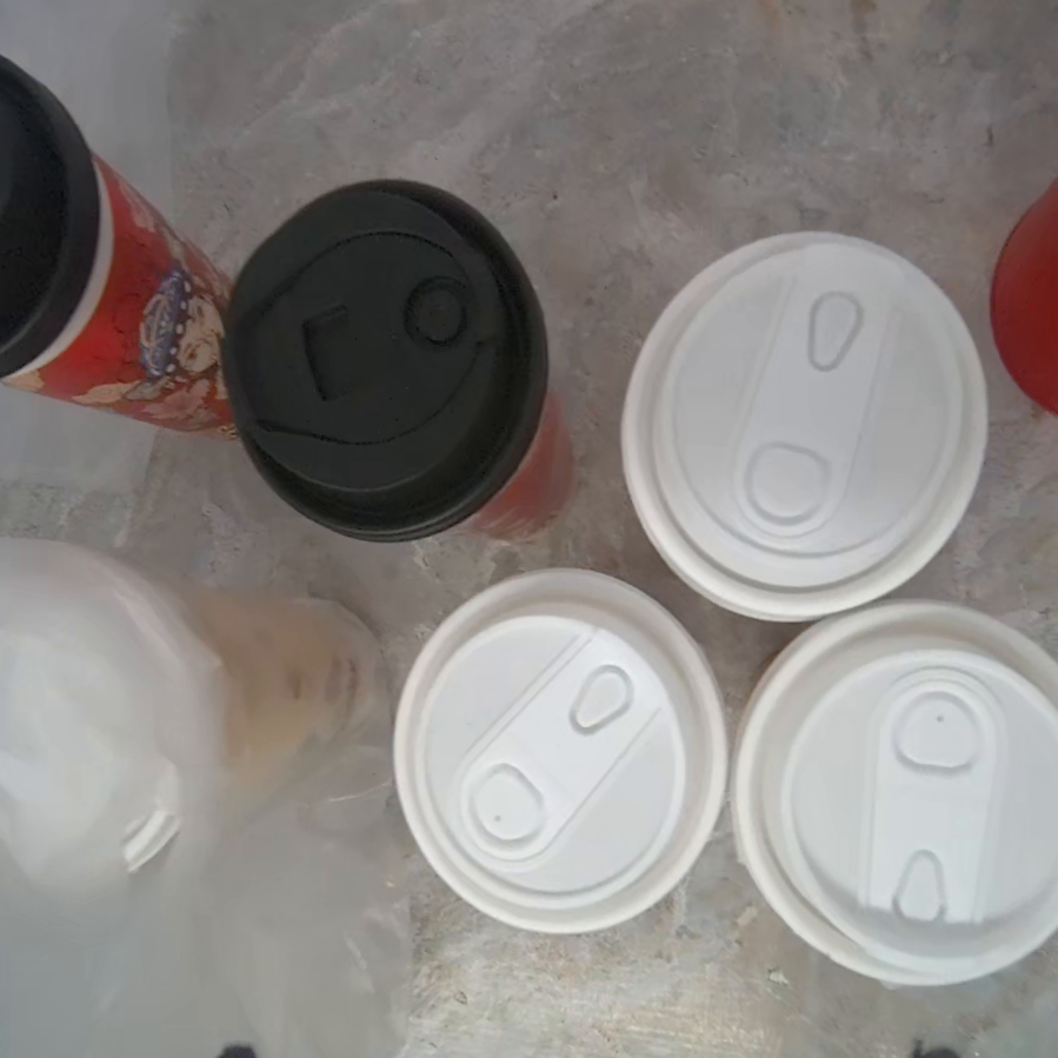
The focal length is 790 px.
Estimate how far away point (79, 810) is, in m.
0.219
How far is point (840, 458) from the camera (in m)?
0.189
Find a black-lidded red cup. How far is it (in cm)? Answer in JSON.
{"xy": [387, 339], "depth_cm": 20.4}
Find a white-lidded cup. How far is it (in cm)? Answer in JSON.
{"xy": [804, 427], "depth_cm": 19.1}
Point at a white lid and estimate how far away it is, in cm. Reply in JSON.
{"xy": [922, 756], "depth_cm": 18.6}
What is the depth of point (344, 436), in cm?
20.5
